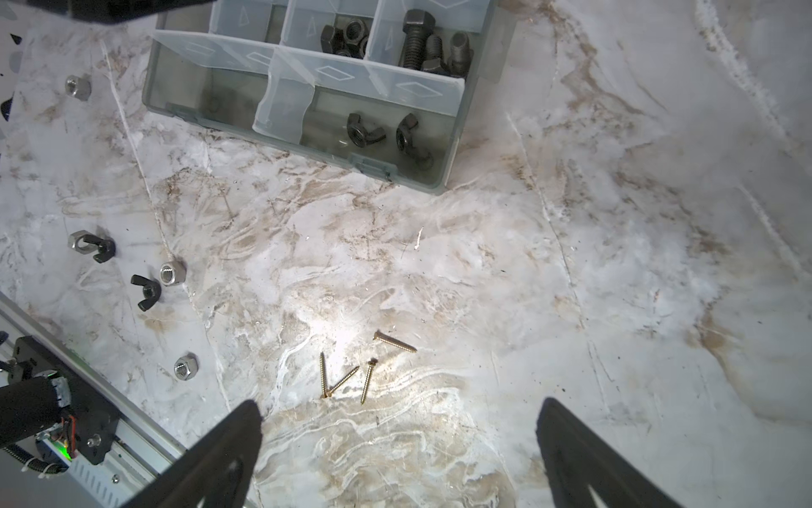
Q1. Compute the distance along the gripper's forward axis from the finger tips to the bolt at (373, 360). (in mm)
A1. 130mm.

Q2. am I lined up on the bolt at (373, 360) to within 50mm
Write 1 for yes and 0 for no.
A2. 0

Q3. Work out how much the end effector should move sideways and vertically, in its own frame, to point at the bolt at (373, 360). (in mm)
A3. Left: 22mm; down: 113mm.

